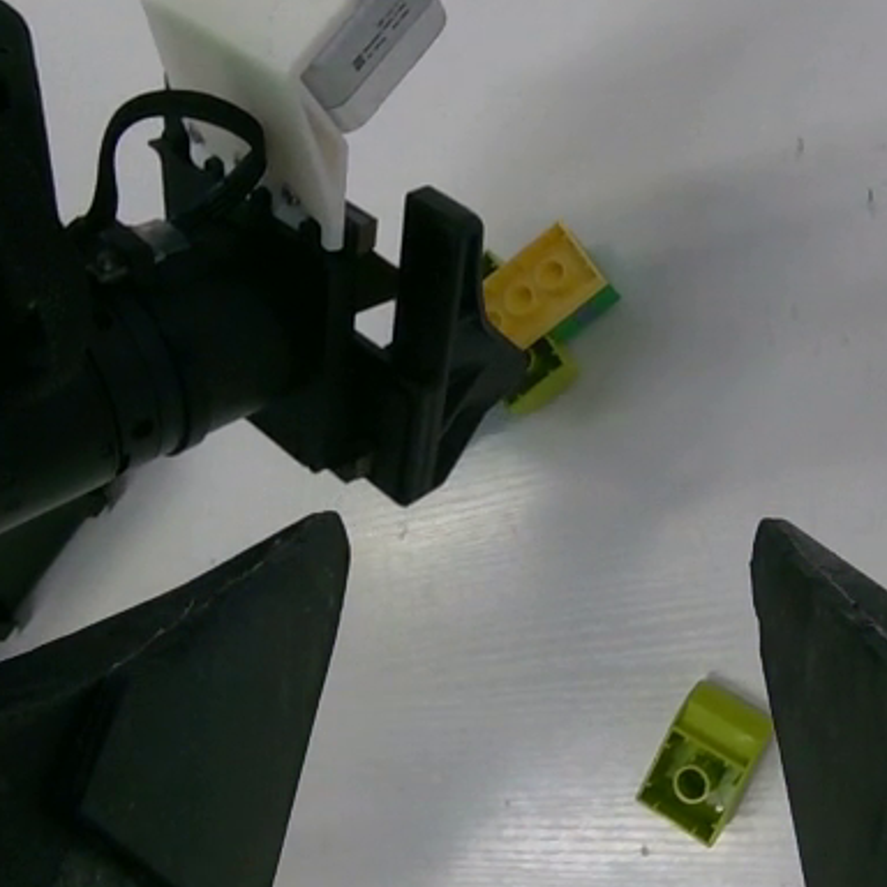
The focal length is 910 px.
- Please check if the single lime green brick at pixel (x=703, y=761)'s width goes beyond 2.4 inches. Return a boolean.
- False
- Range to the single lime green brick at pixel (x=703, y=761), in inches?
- Approx. 13.1 inches
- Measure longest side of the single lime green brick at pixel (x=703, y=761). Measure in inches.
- Approx. 2.2 inches
